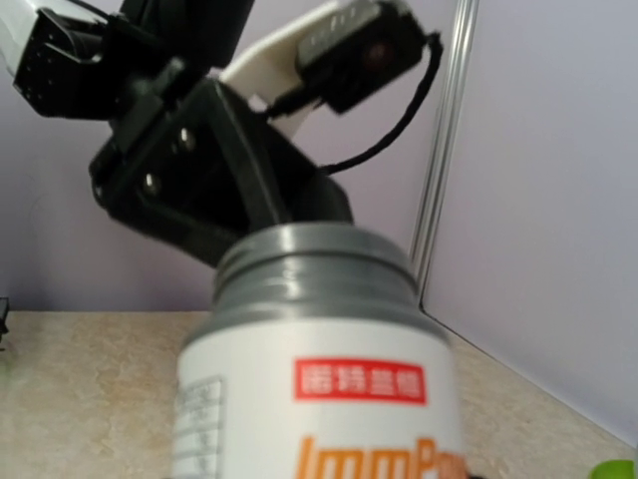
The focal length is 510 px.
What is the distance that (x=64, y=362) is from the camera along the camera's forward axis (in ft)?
1.84

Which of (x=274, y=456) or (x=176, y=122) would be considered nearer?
(x=274, y=456)

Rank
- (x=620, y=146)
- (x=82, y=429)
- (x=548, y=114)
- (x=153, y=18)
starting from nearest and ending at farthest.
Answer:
(x=153, y=18) < (x=82, y=429) < (x=620, y=146) < (x=548, y=114)

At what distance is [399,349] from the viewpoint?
0.07 m

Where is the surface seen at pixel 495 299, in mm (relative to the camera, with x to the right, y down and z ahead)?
(310, 102, 836)

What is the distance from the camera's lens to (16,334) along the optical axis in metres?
0.60

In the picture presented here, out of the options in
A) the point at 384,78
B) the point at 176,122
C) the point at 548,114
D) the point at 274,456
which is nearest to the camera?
the point at 274,456

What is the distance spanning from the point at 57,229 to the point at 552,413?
74.7 cm

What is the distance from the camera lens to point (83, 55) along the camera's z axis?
0.27 metres

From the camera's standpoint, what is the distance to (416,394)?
70 millimetres

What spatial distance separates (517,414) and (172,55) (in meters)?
0.59

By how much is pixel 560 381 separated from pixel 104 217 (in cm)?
72.8

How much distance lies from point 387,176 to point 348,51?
2.453 feet

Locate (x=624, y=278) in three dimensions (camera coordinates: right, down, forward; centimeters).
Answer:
(41.8, 5.2, 62.0)

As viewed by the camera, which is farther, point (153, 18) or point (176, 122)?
point (153, 18)

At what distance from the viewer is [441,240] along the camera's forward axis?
977mm

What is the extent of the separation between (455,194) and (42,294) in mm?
738

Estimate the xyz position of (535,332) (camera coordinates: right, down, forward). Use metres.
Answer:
(0.348, 0.145, 0.753)

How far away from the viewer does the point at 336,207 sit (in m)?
0.22

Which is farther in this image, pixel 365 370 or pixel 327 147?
pixel 327 147

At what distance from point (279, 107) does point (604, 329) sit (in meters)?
0.62

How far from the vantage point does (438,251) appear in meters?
0.98

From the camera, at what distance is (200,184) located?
0.613 ft
